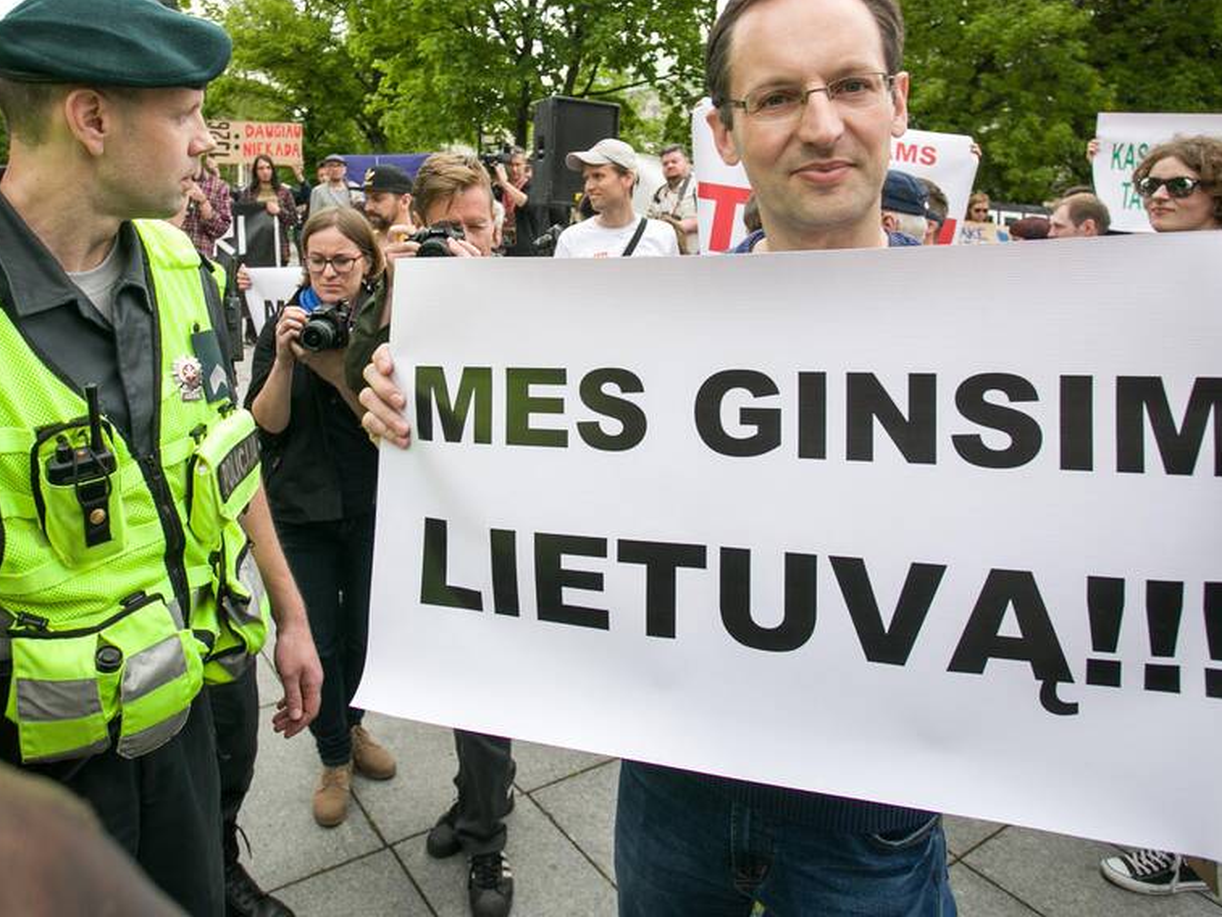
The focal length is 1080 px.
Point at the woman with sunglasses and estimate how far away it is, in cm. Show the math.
Pixel: (1174, 209)
Endpoints: (1153, 893), (1206, 134)
Apparent span = √((1206 − 1153)² + (893 − 134)²) = 761 px
True span ≈ 170.4 cm
Distance = focal length × true span ÷ apparent span = 1080 × 170.4 ÷ 761 = 241.8 cm
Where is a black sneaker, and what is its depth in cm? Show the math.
Pixel: (1151, 872)
Endpoints: (1101, 866), (1208, 885)
Apparent span = √((1208 − 1101)² + (885 − 866)²) = 109 px
True span ≈ 22.0 cm
Distance = focal length × true span ÷ apparent span = 1080 × 22.0 ÷ 109 = 218.0 cm
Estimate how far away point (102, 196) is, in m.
1.556
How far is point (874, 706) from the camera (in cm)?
128.3
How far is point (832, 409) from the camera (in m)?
1.333
